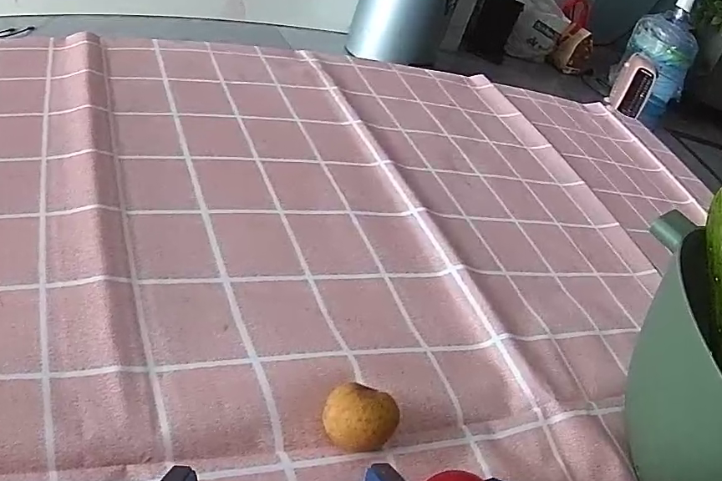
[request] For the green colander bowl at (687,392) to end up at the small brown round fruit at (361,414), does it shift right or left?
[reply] Left.
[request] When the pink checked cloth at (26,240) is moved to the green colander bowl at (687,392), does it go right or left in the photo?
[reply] Right.
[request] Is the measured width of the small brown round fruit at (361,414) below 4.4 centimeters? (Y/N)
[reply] Y.
